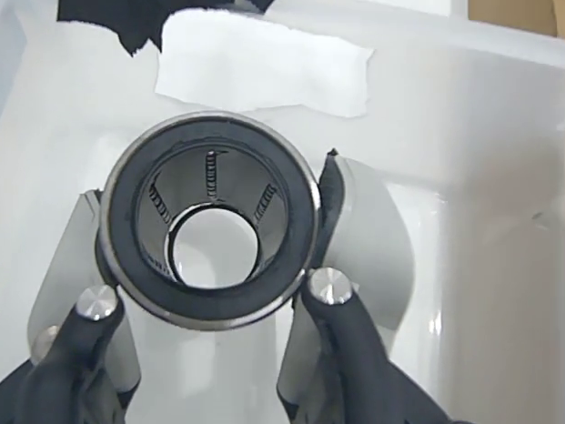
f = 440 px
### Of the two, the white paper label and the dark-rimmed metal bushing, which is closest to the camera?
dark-rimmed metal bushing

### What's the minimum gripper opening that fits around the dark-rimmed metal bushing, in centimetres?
5.1

